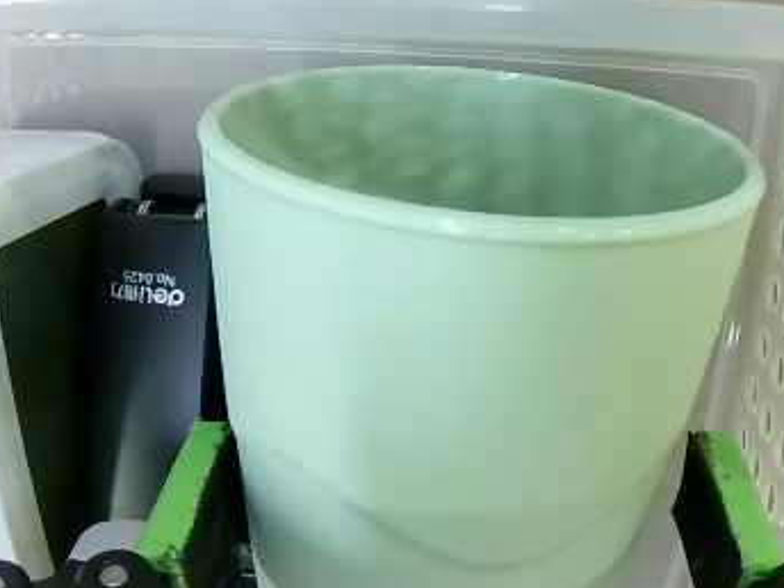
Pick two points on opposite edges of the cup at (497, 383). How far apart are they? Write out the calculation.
Real span ~ 6.3 cm
Endpoints: (228, 397), (701, 373)
Apparent span = sqrt((701 - 228)**2 + (397 - 373)**2) = 474 px
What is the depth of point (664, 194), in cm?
11.3
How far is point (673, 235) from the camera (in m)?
0.09
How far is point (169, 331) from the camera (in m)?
0.15
